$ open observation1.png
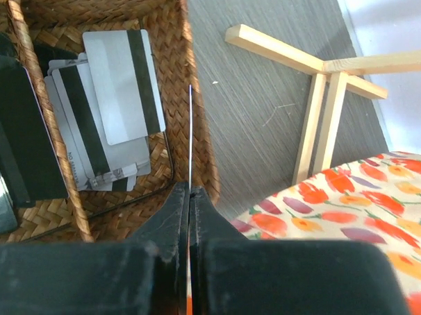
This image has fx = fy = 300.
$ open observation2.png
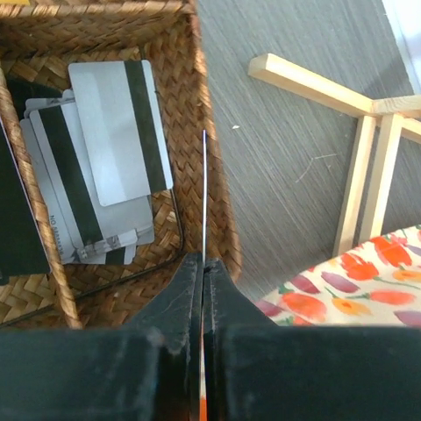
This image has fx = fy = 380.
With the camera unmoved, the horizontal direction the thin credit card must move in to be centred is right.
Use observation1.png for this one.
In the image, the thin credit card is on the left.
